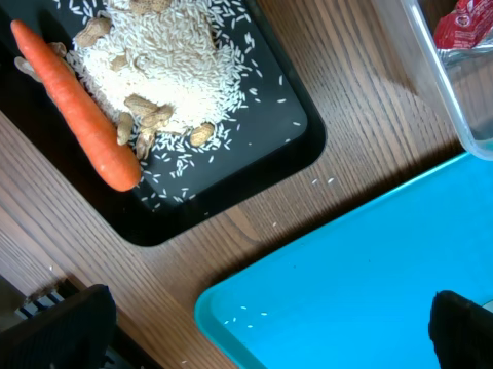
- How far do the fingertips need to slide left or right to match up with the carrot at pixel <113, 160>?
(A) 12.3 centimeters right
(B) 12.3 centimeters left
- B
- How far should the end effector advance along its axis to be level with the black tray at pixel <275, 147>?
(A) 7.0 centimeters
(B) 13.8 centimeters
(C) 9.8 centimeters
(D) 19.3 centimeters
- D
- how far ahead along the gripper direction is the carrot
(A) 16.7 centimeters
(B) 35.6 centimeters
- A
- Approach-axis distance from fingertips to the teal tray at pixel <483, 231>, please.
(A) 19.1 centimeters
(B) 8.7 centimeters
- A
